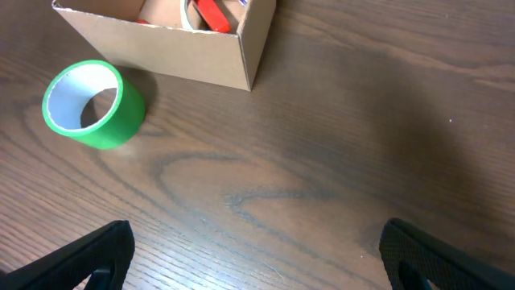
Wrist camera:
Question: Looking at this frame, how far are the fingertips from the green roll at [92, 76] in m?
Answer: 0.303 m

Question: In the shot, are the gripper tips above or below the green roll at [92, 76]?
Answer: below

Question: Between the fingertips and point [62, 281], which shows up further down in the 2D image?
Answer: point [62, 281]

